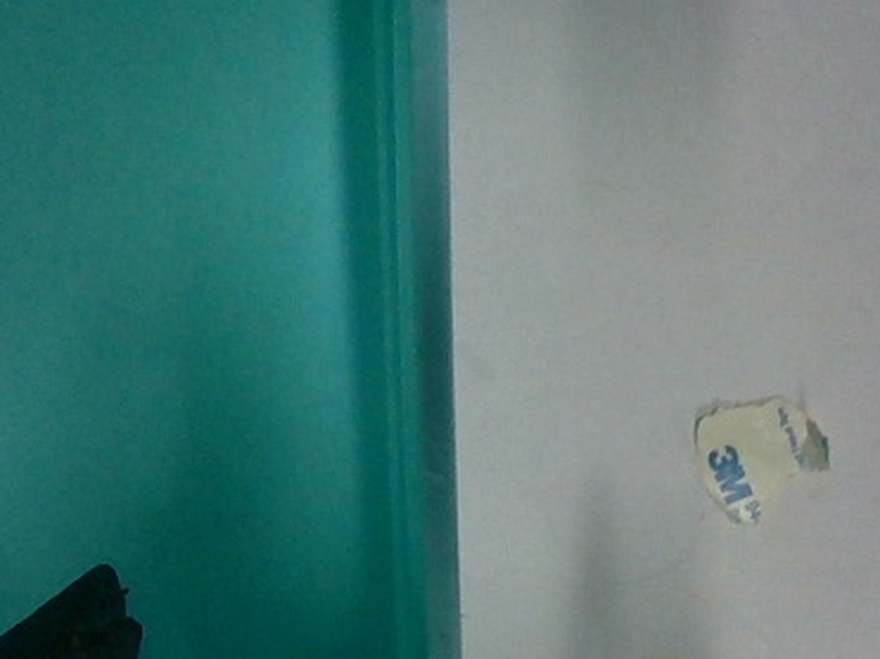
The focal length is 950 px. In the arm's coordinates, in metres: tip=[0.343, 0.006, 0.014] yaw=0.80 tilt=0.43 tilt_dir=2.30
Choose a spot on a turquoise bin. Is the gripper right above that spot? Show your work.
Turquoise bin: at (55, 212)
Spot straight below the gripper: (474, 444)
Offset right in the picture ≈ -0.092 m
Offset up in the picture ≈ 0.050 m
Picture right, in the arm's axes = (cos(yaw), sin(yaw)) = (cos(0.80), sin(0.80)) = (0.697, 0.717)
Picture up, in the arm's axes = (-sin(yaw), cos(yaw)) = (-0.717, 0.697)
Move = offset right * picture right + offset up * picture up = -0.092 * (0.697, 0.717) + 0.050 * (-0.717, 0.697) = (-0.100, -0.031) m
Target = tip + move = (0.343, 0.006) + (-0.100, -0.031) = (0.243, -0.025) m
Length of the move = sqrt((-0.100)^2 + (-0.031)^2) = 0.105 m
Lined up (within 0.02 m)? 0.105 >= 0.02, so no
